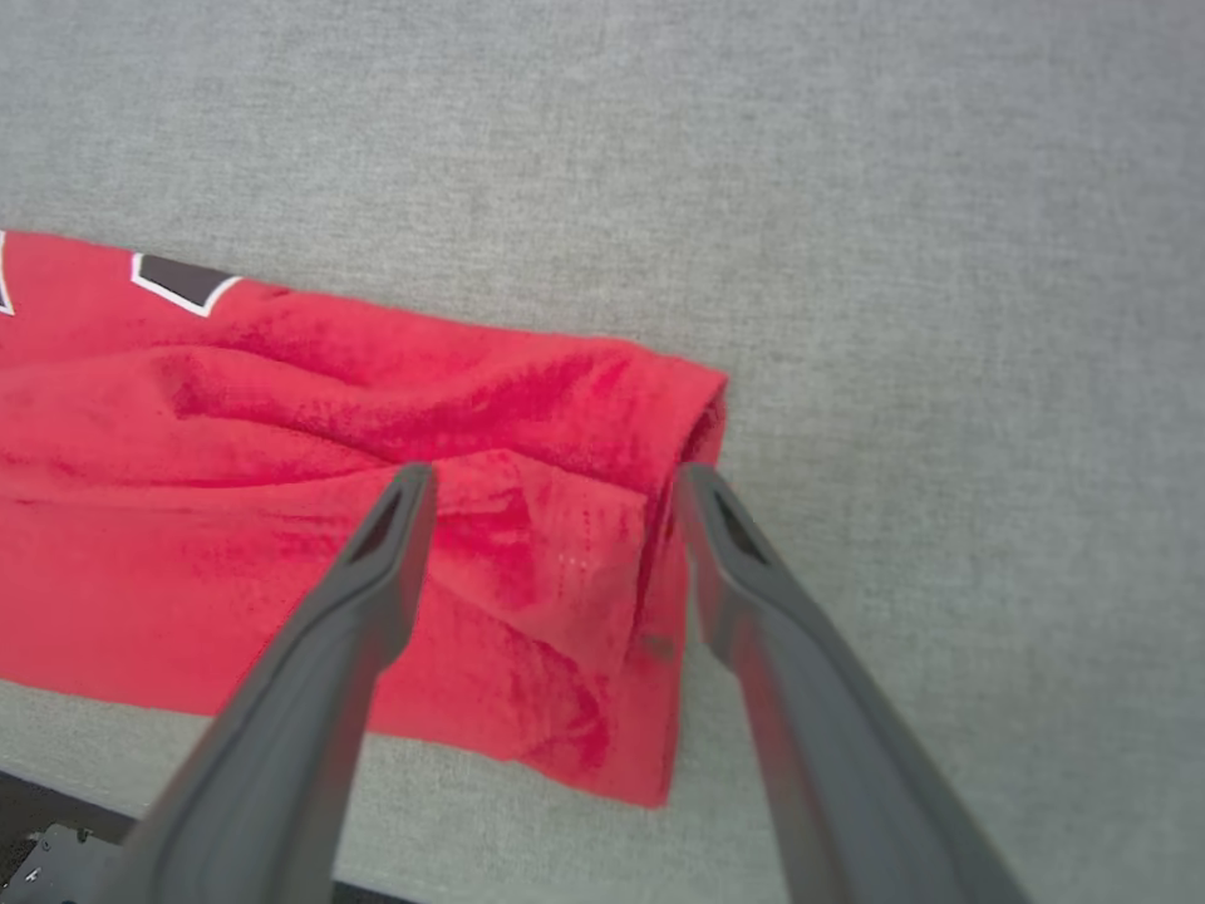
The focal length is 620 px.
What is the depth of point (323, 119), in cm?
19.7
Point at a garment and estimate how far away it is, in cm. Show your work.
Pixel: (103, 428)
Opposite edges: (167, 707), (246, 279)
Span in pixels = √((246 − 167)² + (707 − 279)²) = 435 px
True span ≈ 13.1 cm
Depth = focal length × true span ÷ span in pixels = 620 × 13.1 ÷ 435 = 18.7 cm
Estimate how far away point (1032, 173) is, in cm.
16.0
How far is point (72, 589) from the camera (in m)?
0.185
